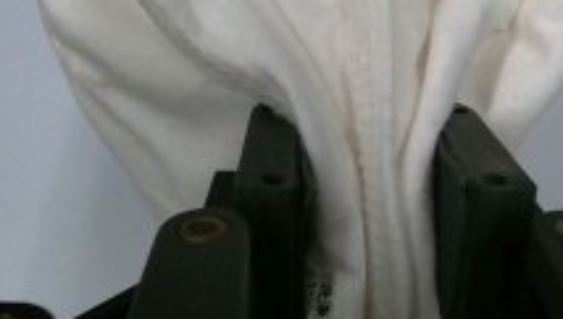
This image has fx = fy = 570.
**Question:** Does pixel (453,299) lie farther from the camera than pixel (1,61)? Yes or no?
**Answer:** No.

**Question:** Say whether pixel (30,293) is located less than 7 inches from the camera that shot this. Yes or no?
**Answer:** No.

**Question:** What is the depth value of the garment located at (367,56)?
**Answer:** 3.7 inches.

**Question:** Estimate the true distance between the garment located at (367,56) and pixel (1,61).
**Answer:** 10.7 inches.

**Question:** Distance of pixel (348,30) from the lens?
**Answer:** 3.8 inches.

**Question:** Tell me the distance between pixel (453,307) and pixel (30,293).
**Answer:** 10.4 inches.

